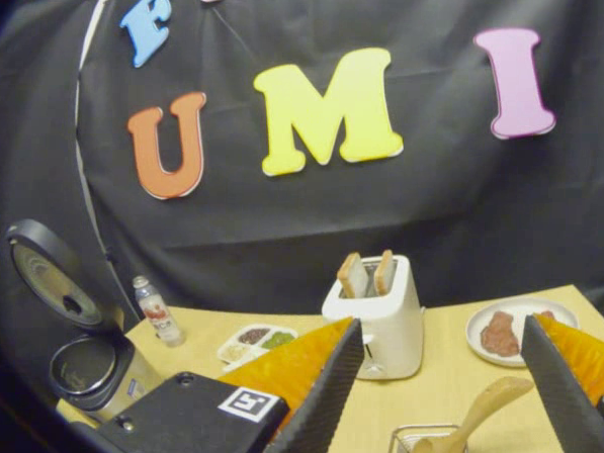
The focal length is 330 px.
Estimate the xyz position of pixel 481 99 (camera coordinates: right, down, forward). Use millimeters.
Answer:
(390, -335, 610)

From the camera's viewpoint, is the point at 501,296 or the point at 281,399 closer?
the point at 281,399

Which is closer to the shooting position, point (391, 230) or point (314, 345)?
point (314, 345)

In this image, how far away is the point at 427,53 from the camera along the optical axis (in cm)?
64.3

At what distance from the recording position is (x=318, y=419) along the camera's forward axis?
0.294ft

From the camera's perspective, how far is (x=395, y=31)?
65.9cm

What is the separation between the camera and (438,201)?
70.6 cm

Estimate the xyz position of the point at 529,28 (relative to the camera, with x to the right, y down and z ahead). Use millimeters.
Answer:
(498, -559, 509)

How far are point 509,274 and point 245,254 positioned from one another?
70.2 cm

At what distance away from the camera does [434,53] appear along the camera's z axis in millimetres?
635

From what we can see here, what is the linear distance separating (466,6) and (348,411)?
1015 millimetres

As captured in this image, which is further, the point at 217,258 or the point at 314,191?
the point at 217,258

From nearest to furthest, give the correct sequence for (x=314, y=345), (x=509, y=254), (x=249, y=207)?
(x=314, y=345) < (x=509, y=254) < (x=249, y=207)

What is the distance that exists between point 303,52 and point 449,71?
38.4 centimetres

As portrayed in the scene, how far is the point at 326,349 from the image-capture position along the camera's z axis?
0.127 m

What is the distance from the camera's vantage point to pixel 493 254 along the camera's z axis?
0.694 meters

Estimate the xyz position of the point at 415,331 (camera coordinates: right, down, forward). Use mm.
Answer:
(168, 196, 482)

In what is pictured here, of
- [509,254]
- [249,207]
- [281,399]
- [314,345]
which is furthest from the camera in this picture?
[249,207]

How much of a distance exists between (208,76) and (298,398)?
94.0cm

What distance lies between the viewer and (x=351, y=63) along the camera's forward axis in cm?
71.3

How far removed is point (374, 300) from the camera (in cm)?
46.0

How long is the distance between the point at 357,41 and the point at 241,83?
33.2 centimetres

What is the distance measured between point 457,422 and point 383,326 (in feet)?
0.637
